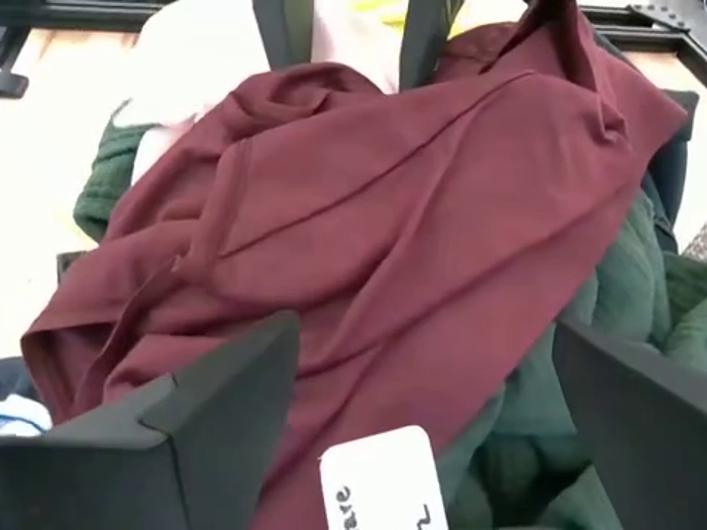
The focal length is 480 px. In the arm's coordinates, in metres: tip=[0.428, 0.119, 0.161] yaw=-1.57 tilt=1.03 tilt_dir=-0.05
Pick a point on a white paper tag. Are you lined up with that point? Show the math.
White paper tag: at (376, 468)
Spot straight below the gripper: (405, 405)
Offset right in the picture ≈ -0.007 m
Offset up in the picture ≈ -0.016 m
Picture right, in the arm's axes = (cos(yaw), sin(yaw)) = (cos(-1.57), sin(-1.57)) = (0.001, -1.000)
Picture up, in the arm's axes = (-sin(yaw), cos(yaw)) = (1.000, 0.001)
Move = offset right × picture right + offset up × picture up = -0.007 × (0.001, -1.000) + (-0.016) × (1.000, 0.001) = (-0.016, 0.007) m
Goal = tip + move = (0.428, 0.119) + (-0.016, 0.007) = (0.412, 0.126) m
Length of the move = √((-0.016)² + 0.007²) = 0.017 m
Lined up (within 0.02 m)? 0.017 < 0.02, so yes
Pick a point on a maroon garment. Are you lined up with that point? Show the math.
Maroon garment: at (408, 214)
Spot straight below the gripper: (405, 405)
Offset right in the picture ≈ 0.000 m
Offset up in the picture ≈ 0.056 m
Picture right, in the arm's axes = (cos(yaw), sin(yaw)) = (cos(-1.57), sin(-1.57)) = (0.001, -1.000)
Picture up, in the arm's axes = (-sin(yaw), cos(yaw)) = (1.000, 0.001)
Move = offset right × picture right + offset up × picture up = 0.000 × (0.001, -1.000) + 0.056 × (1.000, 0.001) = (0.056, 0.000) m
Goal = tip + move = (0.428, 0.119) + (0.056, 0.000) = (0.484, 0.119) m
Length of the move = √(0.056² + 0.000²) = 0.056 m
Lined up (within 0.02 m)? 0.056 ≥ 0.02, so no
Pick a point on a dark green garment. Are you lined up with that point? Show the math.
Dark green garment: at (111, 168)
Spot straight below the gripper: (405, 405)
Offset right in the picture ≈ -0.118 m
Offset up in the picture ≈ 0.100 m
Picture right, in the arm's axes = (cos(yaw), sin(yaw)) = (cos(-1.57), sin(-1.57)) = (0.001, -1.000)
Picture up, in the arm's axes = (-sin(yaw), cos(yaw)) = (1.000, 0.001)
Move = offset right × picture right + offset up × picture up = -0.118 × (0.001, -1.000) + 0.100 × (1.000, 0.001) = (0.100, 0.118) m
Goal = tip + move = (0.428, 0.119) + (0.100, 0.118) = (0.528, 0.237) m
Length of the move = √(0.100² + 0.118²) = 0.155 m
Lined up (within 0.02 m)? 0.155 ≥ 0.02, so no
